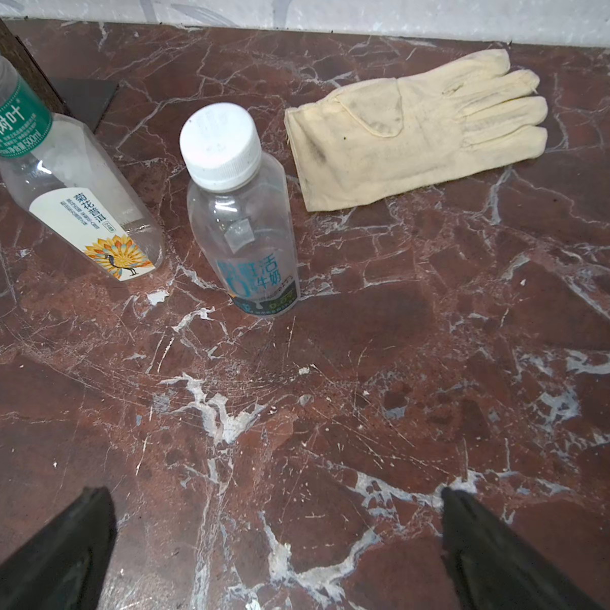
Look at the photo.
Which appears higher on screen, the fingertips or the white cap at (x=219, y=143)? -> the white cap at (x=219, y=143)
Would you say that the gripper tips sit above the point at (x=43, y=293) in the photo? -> no
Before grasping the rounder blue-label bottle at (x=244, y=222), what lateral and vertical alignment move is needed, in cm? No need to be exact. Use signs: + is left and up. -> 2, 4
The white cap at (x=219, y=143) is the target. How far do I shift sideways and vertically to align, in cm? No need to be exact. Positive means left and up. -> 3, 8
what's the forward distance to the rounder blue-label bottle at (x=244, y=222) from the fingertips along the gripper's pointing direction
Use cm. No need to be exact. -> 13
